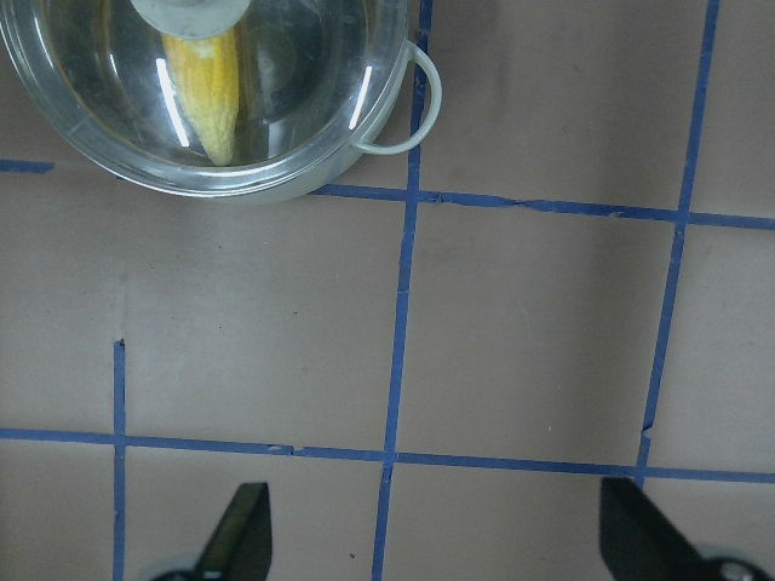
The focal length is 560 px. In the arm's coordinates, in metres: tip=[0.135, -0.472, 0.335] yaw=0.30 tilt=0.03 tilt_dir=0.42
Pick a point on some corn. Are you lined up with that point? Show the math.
Corn: at (202, 65)
Going straight down, the gripper lands at: (394, 319)
Gap right in the image: about -0.126 m
Gap up in the image: about 0.186 m
Image right, in the arm's axes = (cos(yaw), sin(yaw)) = (cos(0.30), sin(0.30)) = (0.955, 0.296)
Image up, in the arm's axes = (-sin(yaw), cos(yaw)) = (-0.296, 0.955)
Move = gap right * image right + gap up * image up = -0.126 * (0.955, 0.296) + 0.186 * (-0.296, 0.955) = (-0.175, 0.140) m
Target = tip + move = (0.135, -0.472) + (-0.175, 0.140) = (-0.040, -0.332) m
Length of the move = sqrt((-0.175)^2 + 0.140^2) = 0.224 m
Lined up (within 0.02 m)? 0.224 >= 0.02, so no
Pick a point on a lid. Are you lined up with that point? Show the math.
Lid: at (189, 111)
Going straight down, the gripper lands at: (394, 319)
Gap right in the image: about -0.138 m
Gap up in the image: about 0.160 m
Image right, in the arm's axes = (cos(yaw), sin(yaw)) = (cos(0.30), sin(0.30)) = (0.955, 0.296)
Image up, in the arm's axes = (-sin(yaw), cos(yaw)) = (-0.296, 0.955)
Move = gap right * image right + gap up * image up = -0.138 * (0.955, 0.296) + 0.160 * (-0.296, 0.955) = (-0.179, 0.112) m
Target = tip + move = (0.135, -0.472) + (-0.179, 0.112) = (-0.044, -0.360) m
Length of the move = sqrt((-0.179)^2 + 0.112^2) = 0.211 m
Lined up (within 0.02 m)? 0.211 >= 0.02, so no
